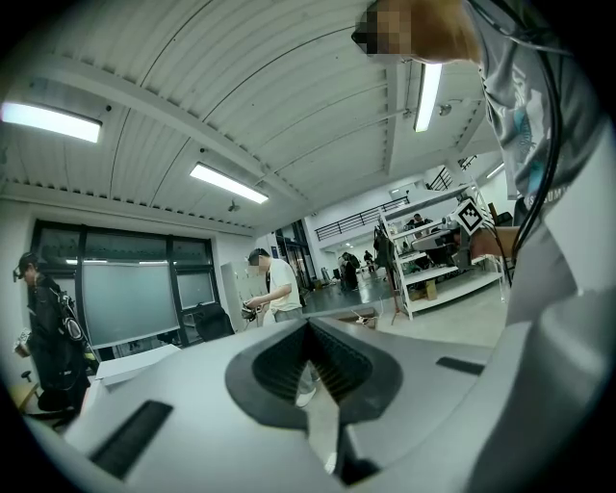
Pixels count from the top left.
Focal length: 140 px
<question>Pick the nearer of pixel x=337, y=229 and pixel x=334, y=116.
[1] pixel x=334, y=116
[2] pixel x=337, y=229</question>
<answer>[1] pixel x=334, y=116</answer>
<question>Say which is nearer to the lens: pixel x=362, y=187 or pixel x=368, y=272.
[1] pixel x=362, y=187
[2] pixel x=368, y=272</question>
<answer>[1] pixel x=362, y=187</answer>
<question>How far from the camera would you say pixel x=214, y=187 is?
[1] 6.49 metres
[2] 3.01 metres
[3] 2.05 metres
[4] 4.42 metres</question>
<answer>[3] 2.05 metres</answer>
